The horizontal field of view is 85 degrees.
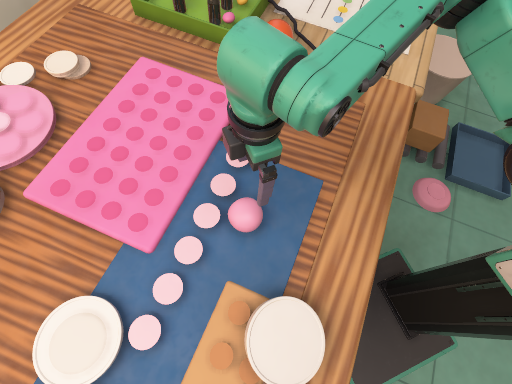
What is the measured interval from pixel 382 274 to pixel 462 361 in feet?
1.893

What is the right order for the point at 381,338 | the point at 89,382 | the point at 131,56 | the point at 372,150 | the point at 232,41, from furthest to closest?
1. the point at 381,338
2. the point at 131,56
3. the point at 372,150
4. the point at 89,382
5. the point at 232,41

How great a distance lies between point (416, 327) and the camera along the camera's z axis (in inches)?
38.12

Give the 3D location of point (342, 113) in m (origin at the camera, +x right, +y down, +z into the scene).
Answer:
(0.079, -0.072, 0.258)

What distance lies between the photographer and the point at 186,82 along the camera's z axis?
797 millimetres

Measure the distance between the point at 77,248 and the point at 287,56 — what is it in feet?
1.984

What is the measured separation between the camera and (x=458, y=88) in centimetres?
191.2

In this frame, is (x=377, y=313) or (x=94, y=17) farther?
(x=377, y=313)

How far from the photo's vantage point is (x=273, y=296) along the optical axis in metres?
0.583

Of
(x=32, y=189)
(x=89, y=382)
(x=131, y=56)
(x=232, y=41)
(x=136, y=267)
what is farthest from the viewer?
(x=131, y=56)

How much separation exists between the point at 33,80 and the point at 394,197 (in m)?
1.612

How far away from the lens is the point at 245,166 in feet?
2.323

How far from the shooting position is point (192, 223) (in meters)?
0.639

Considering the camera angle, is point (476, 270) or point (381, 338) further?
point (381, 338)

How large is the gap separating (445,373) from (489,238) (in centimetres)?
72.4

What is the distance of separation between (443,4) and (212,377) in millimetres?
641

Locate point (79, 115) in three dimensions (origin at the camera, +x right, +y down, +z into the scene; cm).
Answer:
(-47.3, -20.5, 75.2)

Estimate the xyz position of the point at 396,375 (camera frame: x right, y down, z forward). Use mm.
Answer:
(489, 638, 978)

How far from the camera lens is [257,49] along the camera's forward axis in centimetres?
23.5

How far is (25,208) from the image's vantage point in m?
0.638

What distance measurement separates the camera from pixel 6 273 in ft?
1.900

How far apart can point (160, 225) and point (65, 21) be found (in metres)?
0.791

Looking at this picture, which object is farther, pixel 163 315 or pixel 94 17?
pixel 94 17
